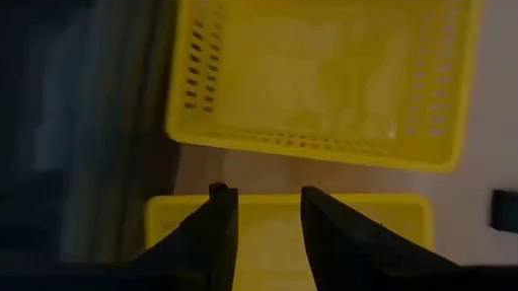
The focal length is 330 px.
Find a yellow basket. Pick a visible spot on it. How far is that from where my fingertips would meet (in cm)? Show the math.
Where the fingertips would meet: pixel (274, 203), depth ≈ 11.0 cm
Yellow basket: pixel (325, 51), depth ≈ 23.0 cm
Forward = object depth - fingertip depth = 23.0 - 11.0 = 12.0 cm
Right of the fingertips ≈ 4.7 cm
Down from the fingertips ≈ -8.6 cm
Distance = sqrt(forward^2 + right^2 + down^2) = sqrt(12.0^2 + 4.7^2 + (-8.6)^2) = 15.5 cm
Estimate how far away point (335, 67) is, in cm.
22.9
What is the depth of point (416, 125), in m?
0.207
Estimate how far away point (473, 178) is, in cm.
21.4
